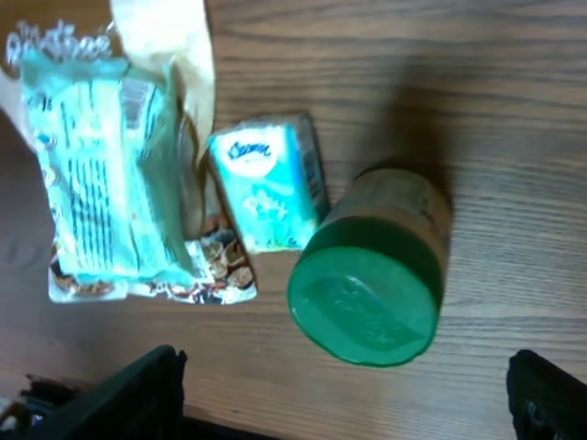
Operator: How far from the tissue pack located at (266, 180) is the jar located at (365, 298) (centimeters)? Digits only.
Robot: 9.3
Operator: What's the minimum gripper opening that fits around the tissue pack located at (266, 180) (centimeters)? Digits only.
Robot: 5.5
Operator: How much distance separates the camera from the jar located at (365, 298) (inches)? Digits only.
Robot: 6.4
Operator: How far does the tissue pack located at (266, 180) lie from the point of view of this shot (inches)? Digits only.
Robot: 8.6
